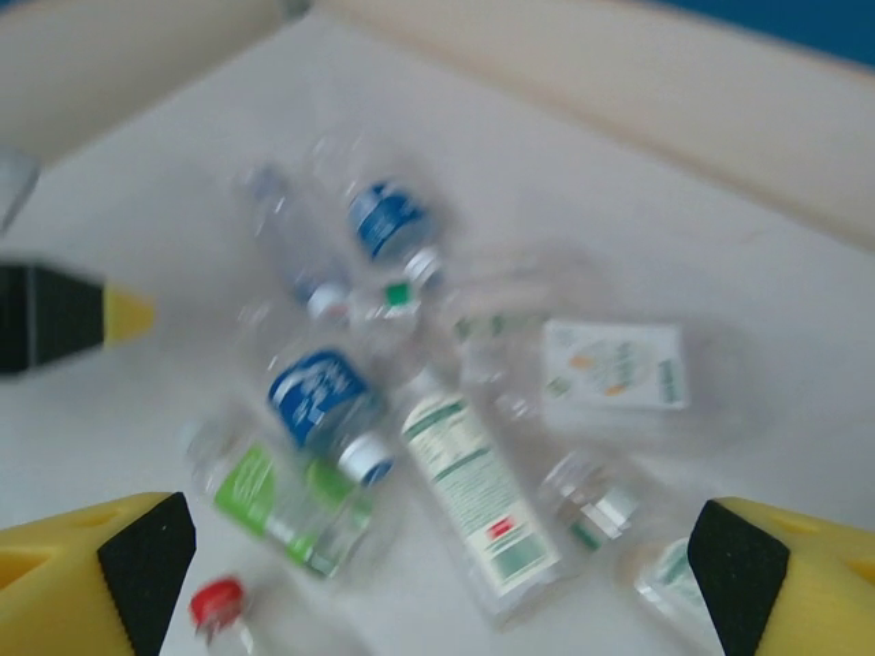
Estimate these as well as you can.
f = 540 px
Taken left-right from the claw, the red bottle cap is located 0.13 metres to the left.
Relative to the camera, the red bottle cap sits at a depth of 0.30 metres.
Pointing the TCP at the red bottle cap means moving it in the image down.
